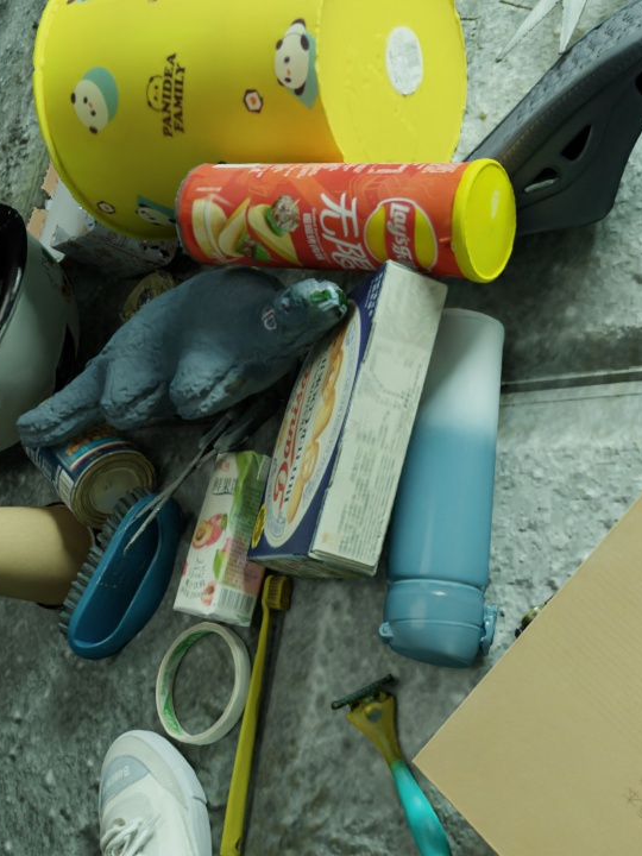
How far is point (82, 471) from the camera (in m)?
0.880
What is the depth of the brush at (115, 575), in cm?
84.9
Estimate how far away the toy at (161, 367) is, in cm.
80.3
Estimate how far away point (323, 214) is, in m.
0.654
